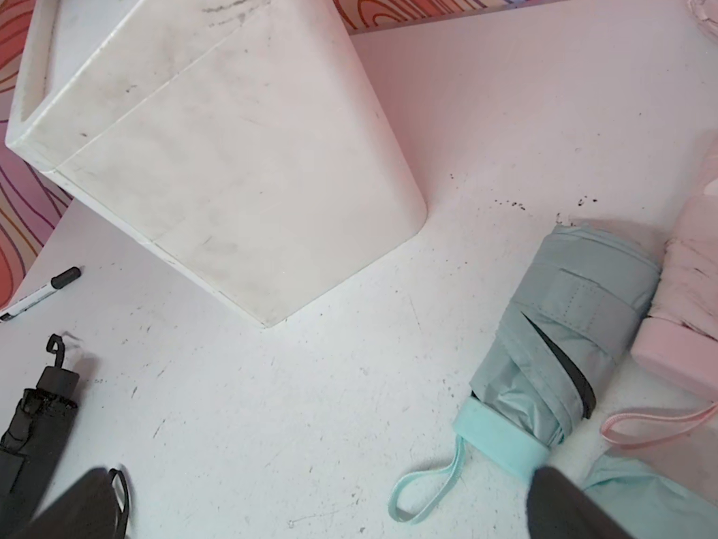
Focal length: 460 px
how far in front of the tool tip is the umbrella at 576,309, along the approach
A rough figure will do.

17 cm.

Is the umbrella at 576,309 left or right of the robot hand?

Right.

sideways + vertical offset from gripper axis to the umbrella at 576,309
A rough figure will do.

Right 15 cm, down 8 cm.

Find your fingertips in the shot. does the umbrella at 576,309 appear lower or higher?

Higher.

